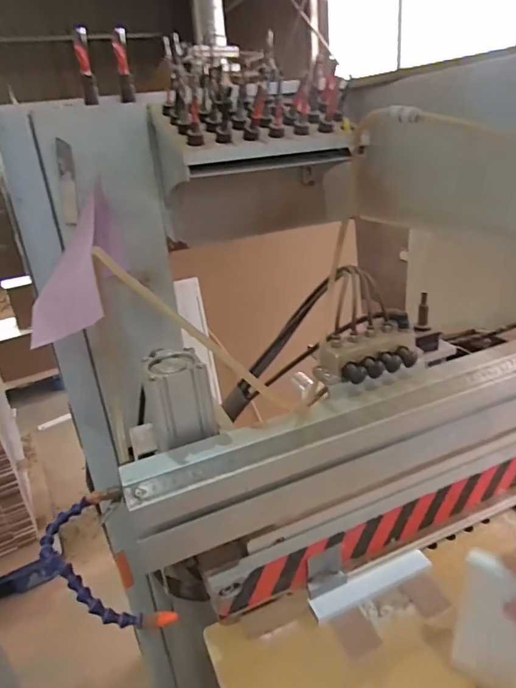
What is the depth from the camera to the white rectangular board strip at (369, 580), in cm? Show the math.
Opposite edges: (312, 612), (426, 556)
Real size parallel to the image plane ≈ 16.0 cm
Apparent size = √((426 - 312)² + (612 - 556)²) = 127 px
Focal length ≈ 470 px
Distance = focal length · real size / apparent size = 470 · 16.0 / 127 = 59.2 cm
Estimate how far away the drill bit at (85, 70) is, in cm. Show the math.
Opposite edges: (77, 26), (92, 105)
Real size parallel to the image plane ≈ 10.7 cm
Apparent size = √((92 - 77)² + (105 - 26)²) = 80 px
Distance = focal length · real size / apparent size = 470 · 10.7 / 80 = 62.9 cm
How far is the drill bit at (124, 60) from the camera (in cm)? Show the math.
Opposite edges: (117, 27), (128, 103)
Real size parallel to the image plane ≈ 10.6 cm
Apparent size = √((128 - 117)² + (103 - 27)²) = 77 px
Distance = focal length · real size / apparent size = 470 · 10.6 / 77 = 64.7 cm
